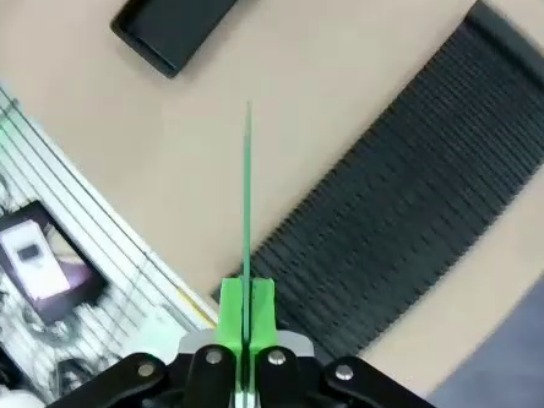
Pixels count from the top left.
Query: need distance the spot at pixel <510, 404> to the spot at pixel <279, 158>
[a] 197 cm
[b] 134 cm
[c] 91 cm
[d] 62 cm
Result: [b] 134 cm
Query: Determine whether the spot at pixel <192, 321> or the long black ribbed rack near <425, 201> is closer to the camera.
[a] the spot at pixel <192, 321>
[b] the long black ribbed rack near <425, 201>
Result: [b] the long black ribbed rack near <425, 201>
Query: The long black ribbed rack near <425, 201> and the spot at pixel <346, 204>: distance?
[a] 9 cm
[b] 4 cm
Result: [a] 9 cm
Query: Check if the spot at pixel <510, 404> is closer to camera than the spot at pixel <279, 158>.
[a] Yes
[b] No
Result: [b] No
